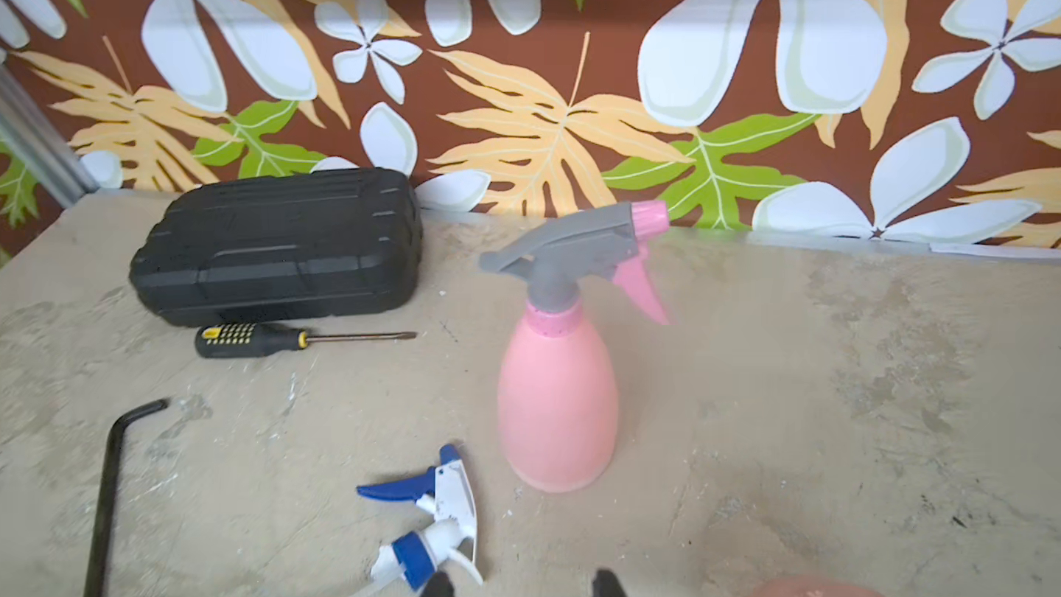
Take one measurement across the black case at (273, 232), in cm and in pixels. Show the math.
Real size ~ 14.2 cm
Edge pixels: (269, 177), (280, 319)
Size in pixels = sqrt((280 - 269)**2 + (319 - 177)**2) = 142 px
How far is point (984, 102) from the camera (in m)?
0.388
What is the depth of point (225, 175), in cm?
62.5
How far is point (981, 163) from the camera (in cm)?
42.1
